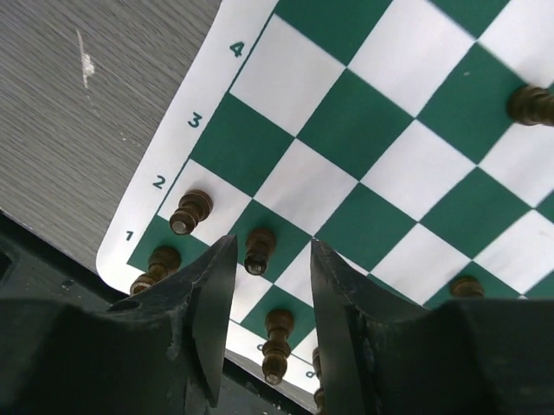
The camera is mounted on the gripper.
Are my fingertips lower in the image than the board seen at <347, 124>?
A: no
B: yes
B: yes
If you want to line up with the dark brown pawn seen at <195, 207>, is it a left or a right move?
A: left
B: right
A: left
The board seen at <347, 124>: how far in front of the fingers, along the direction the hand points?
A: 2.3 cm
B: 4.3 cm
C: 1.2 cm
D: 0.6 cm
B: 4.3 cm
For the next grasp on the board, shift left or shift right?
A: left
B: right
B: right
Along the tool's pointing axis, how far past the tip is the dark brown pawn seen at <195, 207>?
2.0 cm
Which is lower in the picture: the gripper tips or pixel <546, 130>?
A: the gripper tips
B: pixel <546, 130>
A: the gripper tips
